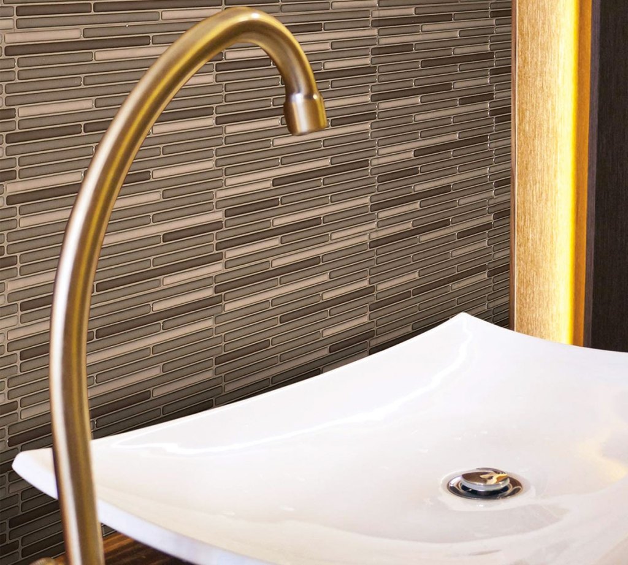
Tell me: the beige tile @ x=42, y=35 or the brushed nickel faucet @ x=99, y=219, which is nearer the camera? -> brushed nickel faucet
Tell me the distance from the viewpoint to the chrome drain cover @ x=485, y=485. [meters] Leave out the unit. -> 1.188
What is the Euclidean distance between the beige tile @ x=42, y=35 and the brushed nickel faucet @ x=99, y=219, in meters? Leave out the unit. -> 0.380
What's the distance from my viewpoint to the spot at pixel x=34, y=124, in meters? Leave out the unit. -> 1.150
